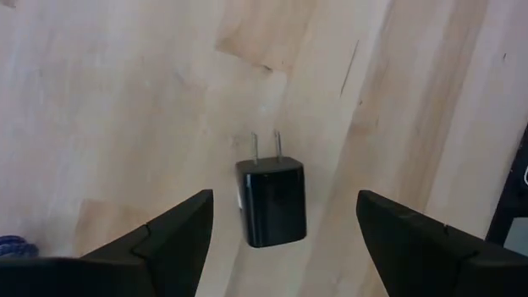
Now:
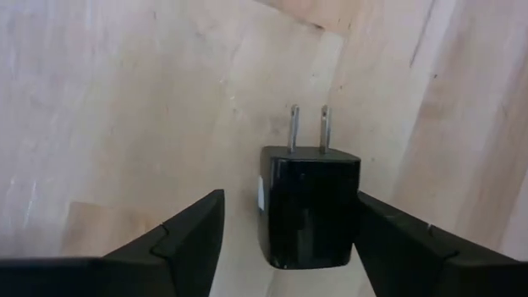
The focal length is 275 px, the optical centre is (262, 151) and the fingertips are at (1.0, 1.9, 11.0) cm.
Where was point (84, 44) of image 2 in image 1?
[92, 83]
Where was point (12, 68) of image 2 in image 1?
[41, 101]
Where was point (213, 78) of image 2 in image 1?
[189, 108]
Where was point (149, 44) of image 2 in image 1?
[139, 82]
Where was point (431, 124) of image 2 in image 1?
[359, 139]
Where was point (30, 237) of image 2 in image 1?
[52, 225]
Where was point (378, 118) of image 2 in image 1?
[316, 135]
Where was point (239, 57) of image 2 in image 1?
[208, 93]
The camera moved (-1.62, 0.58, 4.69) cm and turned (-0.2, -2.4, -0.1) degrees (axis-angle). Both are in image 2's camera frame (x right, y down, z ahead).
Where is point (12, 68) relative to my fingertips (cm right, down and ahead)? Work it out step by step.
In image 1: (41, 101)
Lens distortion: small
Without the rotation = (41, 101) rotated by (0.2, 2.4, 0.1) degrees = (59, 101)
Shift in x = 59 - 12 = 47 px
Pixels from centre = 59 - 262 = -203 px
Depth = (focal length * move right - pixels from centre * move ahead) / shift = (275 * (-1.62) - (-203) * 4.69) / 47 = (-445.5 - (-952.07)) / 47 = 506.57 / 47 = 10.8 cm
Right of the camera ≈ -10.0 cm
Down from the camera ≈ -3.3 cm
From the fingertips = (right, down, depth) - fingertips = (-10.0, -3.3, 10.8) - (1.0, 1.9, 11.0) = (-11.0, -5.2, -0.2) cm
Between the fingers? no
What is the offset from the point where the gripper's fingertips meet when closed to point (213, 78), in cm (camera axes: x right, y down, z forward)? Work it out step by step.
In image 1: (189, 108)
Lens distortion: small
Without the rotation = (189, 108) rotated by (0.2, 2.4, 0.1) degrees = (201, 107)
Shift in y = 107 - 78 = 29 px
Pixels from centre = 107 - 151 = -44 px
Depth = (focal length * move down - pixels from centre * move ahead) / shift = (275 * 0.58 - (-44) * 4.69) / 29 = (159.5 - (-206.36)) / 29 = 365.86 / 29 = 12.6 cm
Right of the camera = (x - centre x) * depth / focal length = (213 - 262) * 12.6 / 275 = -2.2 cm
Down from the camera = (y - centre y) * depth / focal length = (78 - 151) * 12.6 / 275 = -3.3 cm
From the fingertips = (right, down, depth) - fingertips = (-2.2, -3.3, 12.6) - (1.0, 1.9, 11.0) = (-3.2, -5.2, 1.6) cm
Between the fingers? no
